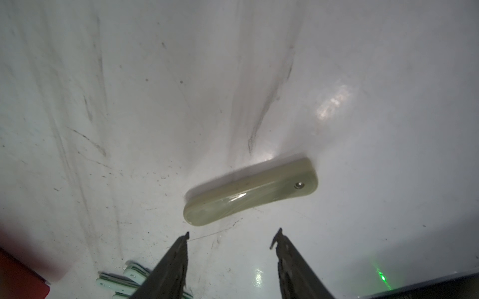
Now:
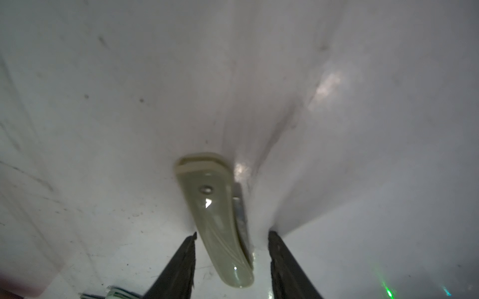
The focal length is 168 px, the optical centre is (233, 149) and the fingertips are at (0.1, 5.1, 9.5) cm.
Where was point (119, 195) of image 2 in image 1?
[154, 159]
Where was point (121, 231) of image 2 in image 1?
[149, 195]
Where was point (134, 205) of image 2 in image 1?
[164, 167]
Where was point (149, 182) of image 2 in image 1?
[178, 146]
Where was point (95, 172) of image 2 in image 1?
[140, 138]
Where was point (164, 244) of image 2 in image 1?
[182, 207]
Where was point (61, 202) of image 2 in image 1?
[109, 166]
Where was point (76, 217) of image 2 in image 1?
[116, 181]
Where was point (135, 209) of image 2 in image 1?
[164, 171]
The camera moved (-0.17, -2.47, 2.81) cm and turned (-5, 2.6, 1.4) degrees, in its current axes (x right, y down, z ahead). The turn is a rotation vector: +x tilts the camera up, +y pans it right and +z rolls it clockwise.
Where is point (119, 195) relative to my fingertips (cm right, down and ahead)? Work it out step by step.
In image 1: (154, 159)
Lens distortion: small
Corrected for the turn = (154, 159) rotated by (5, -2.6, -1.4) degrees = (145, 146)
Disparity in y = 146 - 195 = -49 px
Pixels from centre = 146 - 149 = -3 px
Depth = (focal length · move down - pixels from centre · move ahead) / disparity = (168 · (-2.47) - (-3) · 2.81) / (-49) = (-414.96 - (-8.43)) / (-49) = -406.53 / (-49) = 8.3 cm
Right of the camera = (x - centre x) · depth / focal length = (119 - 233) · 8.3 / 168 = -5.6 cm
Down from the camera = (y - centre y) · depth / focal length = (195 - 149) · 8.3 / 168 = 2.3 cm
Offset = (right, down, depth) - fingertips = (-5.6, 2.3, 8.3) - (0.1, 5.1, 9.5) = (-5.7, -2.8, -1.2) cm
Between the fingers? no
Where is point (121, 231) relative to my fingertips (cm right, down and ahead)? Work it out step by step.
In image 1: (149, 195)
Lens distortion: small
Corrected for the turn = (149, 195) rotated by (5, -2.6, -1.4) degrees = (142, 183)
Disparity in y = 183 - 231 = -48 px
Pixels from centre = 183 - 149 = 34 px
Depth = (focal length · move down - pixels from centre · move ahead) / disparity = (168 · (-2.47) - 34 · 2.81) / (-48) = (-414.96 - 95.54) / (-48) = -510.5 / (-48) = 10.6 cm
Right of the camera ≈ -7.1 cm
Down from the camera ≈ 4.8 cm
Offset = (right, down, depth) - fingertips = (-7.1, 4.8, 10.6) - (0.1, 5.1, 9.5) = (-7.2, -0.3, 1.1) cm
Between the fingers? no
